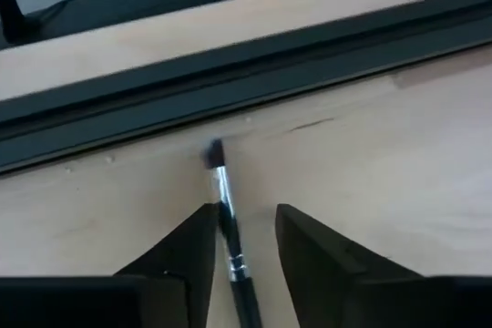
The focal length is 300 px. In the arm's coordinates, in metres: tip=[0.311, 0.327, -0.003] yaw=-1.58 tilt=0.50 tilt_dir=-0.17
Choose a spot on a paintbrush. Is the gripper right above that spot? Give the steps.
Paintbrush: pixel (227, 205)
Spot straight below the gripper: (249, 218)
Offset right in the picture ≈ -0.008 m
Offset up in the picture ≈ 0.005 m
Picture right, in the arm's axes = (cos(yaw), sin(yaw)) = (cos(-1.58), sin(-1.58)) = (-0.009, -1.000)
Picture up, in the arm's axes = (-sin(yaw), cos(yaw)) = (1.000, -0.009)
Move = offset right · picture right + offset up · picture up = -0.008 · (-0.009, -1.000) + 0.005 · (1.000, -0.009) = (0.005, 0.008) m
Goal = tip + move = (0.311, 0.327) + (0.005, 0.008) = (0.316, 0.335) m
Distance to move = √(0.005² + 0.008²) = 0.009 m
Lined up (within 0.02 m)? 0.009 < 0.02, so yes
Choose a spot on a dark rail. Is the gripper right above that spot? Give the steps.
Dark rail: pixel (202, 87)
Spot straight below the gripper: (249, 218)
Offset right in the picture ≈ -0.017 m
Offset up in the picture ≈ 0.044 m
Picture right, in the arm's axes = (cos(yaw), sin(yaw)) = (cos(-1.58), sin(-1.58)) = (-0.009, -1.000)
Picture up, in the arm's axes = (-sin(yaw), cos(yaw)) = (1.000, -0.009)
Move = offset right · picture right + offset up · picture up = -0.017 · (-0.009, -1.000) + 0.044 · (1.000, -0.009) = (0.044, 0.017) m
Goal = tip + move = (0.311, 0.327) + (0.044, 0.017) = (0.355, 0.344) m
Distance to move = √(0.044² + 0.017²) = 0.047 m
Lined up (within 0.02 m)? 0.047 ≥ 0.02, so no
